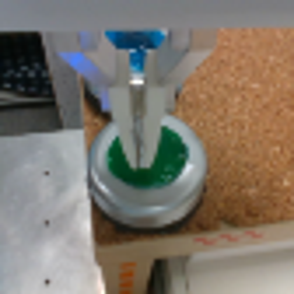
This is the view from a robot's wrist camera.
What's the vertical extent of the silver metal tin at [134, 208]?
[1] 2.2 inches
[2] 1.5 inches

2

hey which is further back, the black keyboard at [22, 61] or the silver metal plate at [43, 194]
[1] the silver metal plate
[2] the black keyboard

2

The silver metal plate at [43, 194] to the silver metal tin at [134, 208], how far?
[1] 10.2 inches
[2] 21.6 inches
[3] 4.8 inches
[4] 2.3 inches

2

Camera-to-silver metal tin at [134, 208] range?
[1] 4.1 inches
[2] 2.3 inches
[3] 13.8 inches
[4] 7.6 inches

4

